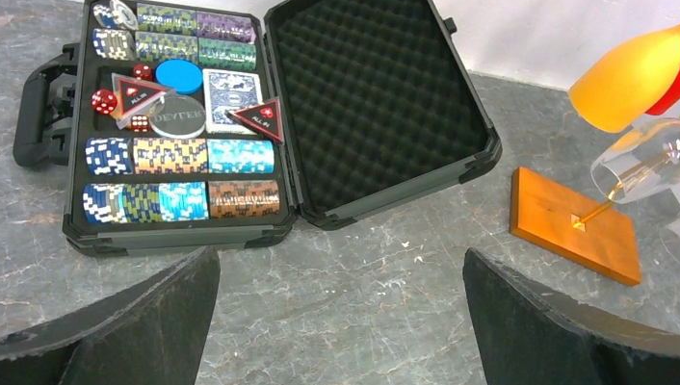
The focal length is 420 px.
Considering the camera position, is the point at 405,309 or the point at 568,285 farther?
the point at 568,285

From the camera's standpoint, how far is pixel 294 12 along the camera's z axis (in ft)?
1.91

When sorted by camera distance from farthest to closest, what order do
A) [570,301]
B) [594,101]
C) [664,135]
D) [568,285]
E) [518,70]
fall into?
[518,70] > [568,285] > [594,101] > [664,135] > [570,301]

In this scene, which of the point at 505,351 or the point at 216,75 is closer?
the point at 505,351

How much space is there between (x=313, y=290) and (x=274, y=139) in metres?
0.17

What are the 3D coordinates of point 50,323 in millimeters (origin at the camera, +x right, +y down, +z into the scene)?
(-58, 26, 82)

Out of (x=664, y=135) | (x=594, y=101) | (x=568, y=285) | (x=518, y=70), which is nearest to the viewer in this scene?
(x=664, y=135)

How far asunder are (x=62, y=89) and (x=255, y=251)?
0.850 feet

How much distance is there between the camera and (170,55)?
19.35 inches

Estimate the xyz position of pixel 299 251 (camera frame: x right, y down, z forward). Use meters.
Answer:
(-0.046, 0.068, 0.471)

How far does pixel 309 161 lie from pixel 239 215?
0.354 feet

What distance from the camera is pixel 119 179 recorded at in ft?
1.29

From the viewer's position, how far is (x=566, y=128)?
772 mm

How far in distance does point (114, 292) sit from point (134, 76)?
235mm

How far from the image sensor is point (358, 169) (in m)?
0.45

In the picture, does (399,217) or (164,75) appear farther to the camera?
(399,217)

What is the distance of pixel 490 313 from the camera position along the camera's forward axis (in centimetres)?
11.9

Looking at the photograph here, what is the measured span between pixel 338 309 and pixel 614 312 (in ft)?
1.34

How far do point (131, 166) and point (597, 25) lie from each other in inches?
31.55

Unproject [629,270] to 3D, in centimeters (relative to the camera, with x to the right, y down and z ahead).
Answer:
(42.4, 11.5, 59.1)

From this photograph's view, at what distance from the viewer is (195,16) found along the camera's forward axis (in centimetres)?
52.9

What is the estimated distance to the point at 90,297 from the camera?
383 mm

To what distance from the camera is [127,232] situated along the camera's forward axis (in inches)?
14.74
